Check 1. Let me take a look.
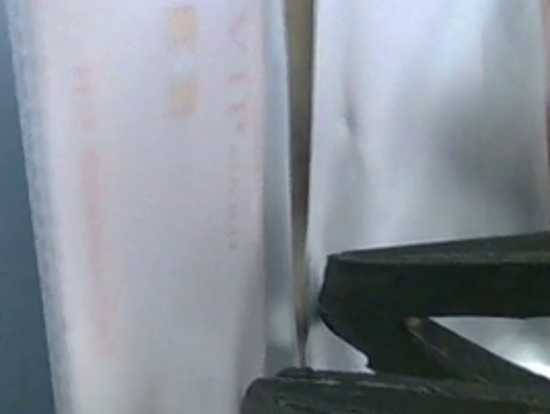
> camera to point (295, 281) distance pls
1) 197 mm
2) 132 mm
2
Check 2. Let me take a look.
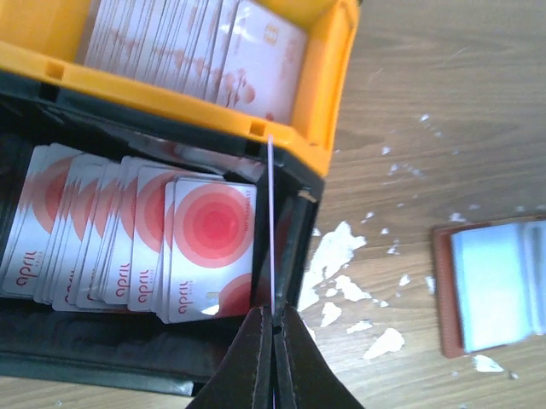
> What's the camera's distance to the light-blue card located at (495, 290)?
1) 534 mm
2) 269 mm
2
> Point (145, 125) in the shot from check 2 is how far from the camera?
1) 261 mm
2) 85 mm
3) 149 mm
3
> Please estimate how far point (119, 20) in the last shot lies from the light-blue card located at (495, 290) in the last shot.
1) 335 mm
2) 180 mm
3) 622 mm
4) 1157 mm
1
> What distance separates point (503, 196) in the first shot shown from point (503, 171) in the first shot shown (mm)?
5 mm.
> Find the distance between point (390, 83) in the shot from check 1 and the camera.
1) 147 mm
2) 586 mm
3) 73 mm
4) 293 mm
1
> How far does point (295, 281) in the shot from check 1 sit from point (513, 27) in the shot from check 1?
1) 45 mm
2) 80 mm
2
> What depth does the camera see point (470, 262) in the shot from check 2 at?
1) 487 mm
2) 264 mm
2
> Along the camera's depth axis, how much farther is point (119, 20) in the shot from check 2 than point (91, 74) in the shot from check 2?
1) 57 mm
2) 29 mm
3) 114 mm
1
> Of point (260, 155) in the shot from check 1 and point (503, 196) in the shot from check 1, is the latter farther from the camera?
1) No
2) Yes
2
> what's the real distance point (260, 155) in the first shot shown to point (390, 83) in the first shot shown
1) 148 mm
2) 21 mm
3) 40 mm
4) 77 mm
3
